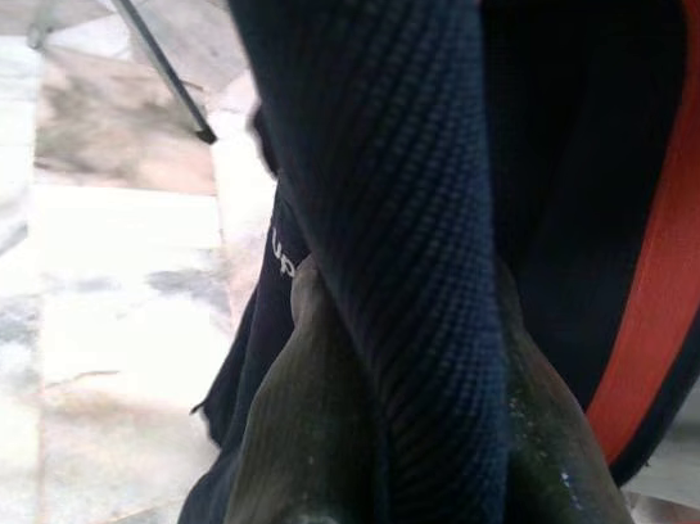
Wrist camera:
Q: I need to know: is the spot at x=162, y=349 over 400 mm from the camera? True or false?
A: True.
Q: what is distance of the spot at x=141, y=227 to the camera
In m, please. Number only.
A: 0.858
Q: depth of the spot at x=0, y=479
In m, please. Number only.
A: 0.641
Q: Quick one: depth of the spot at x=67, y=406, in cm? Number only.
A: 69.8
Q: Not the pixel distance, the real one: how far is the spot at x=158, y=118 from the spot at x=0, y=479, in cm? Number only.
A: 64.2
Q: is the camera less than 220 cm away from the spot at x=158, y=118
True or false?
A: True.
